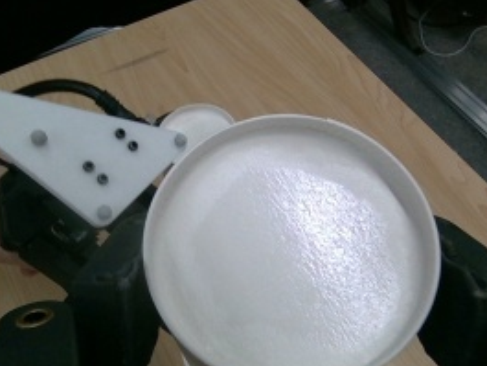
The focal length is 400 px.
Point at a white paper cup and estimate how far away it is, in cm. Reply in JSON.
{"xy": [291, 240], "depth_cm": 8.0}
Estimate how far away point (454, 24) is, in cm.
140.1
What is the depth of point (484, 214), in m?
0.395
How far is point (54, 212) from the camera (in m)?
0.206
